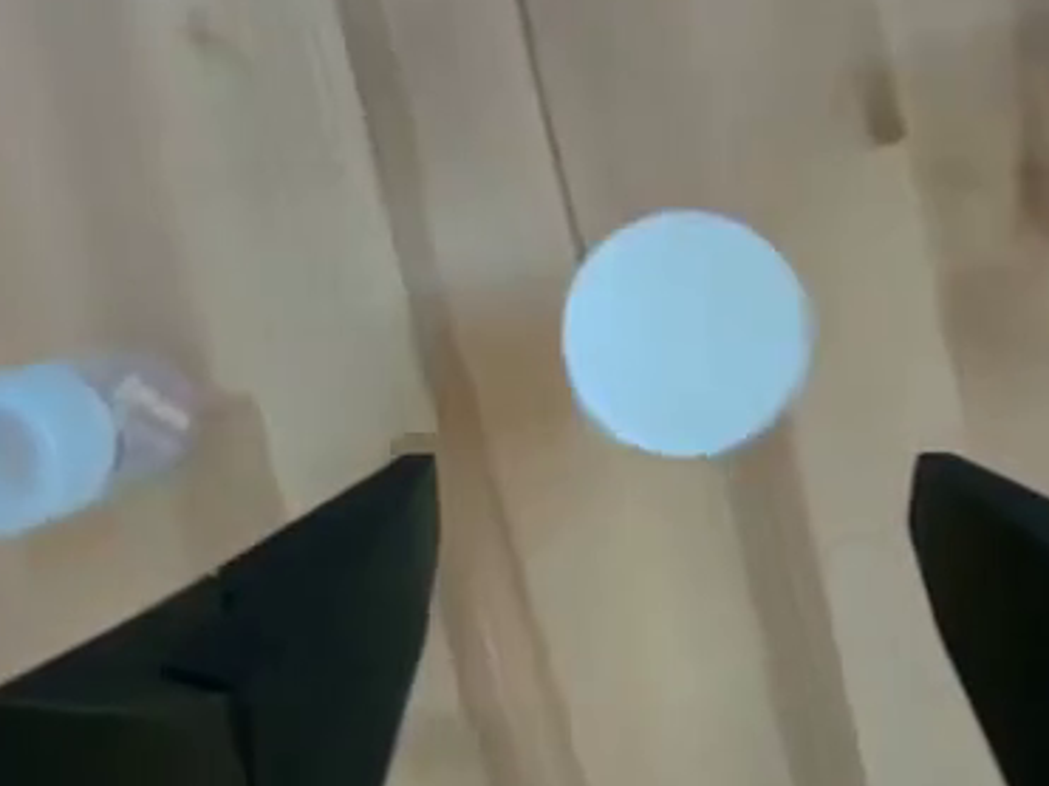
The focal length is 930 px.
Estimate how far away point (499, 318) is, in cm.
23.4
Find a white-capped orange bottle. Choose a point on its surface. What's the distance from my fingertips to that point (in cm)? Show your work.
Where the fingertips would meet: pixel (698, 507), depth ≈ 10.9 cm
White-capped orange bottle: pixel (682, 329), depth ≈ 16.8 cm
Ahead = object depth - fingertip depth = 16.8 - 10.9 = 5.9 cm
Right of the fingertips ≈ 0.3 cm
Down from the fingertips ≈ -2.2 cm
Straight-line distance = √(ahead² + right² + down²) = √(5.9² + 0.3² + (-2.2)²) = 6.3 cm
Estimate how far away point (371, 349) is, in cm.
23.4
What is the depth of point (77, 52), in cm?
22.7
